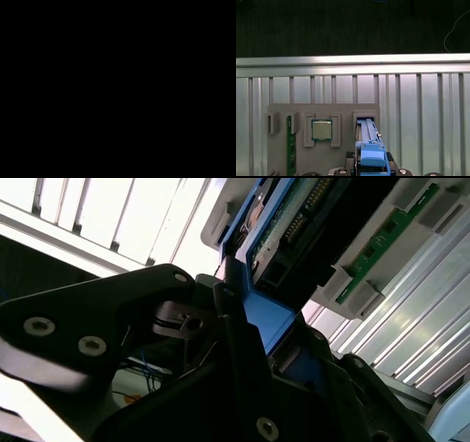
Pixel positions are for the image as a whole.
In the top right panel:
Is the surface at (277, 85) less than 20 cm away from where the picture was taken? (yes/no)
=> no
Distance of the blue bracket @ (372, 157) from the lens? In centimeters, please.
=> 12.3
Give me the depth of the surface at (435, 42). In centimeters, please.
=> 111.0
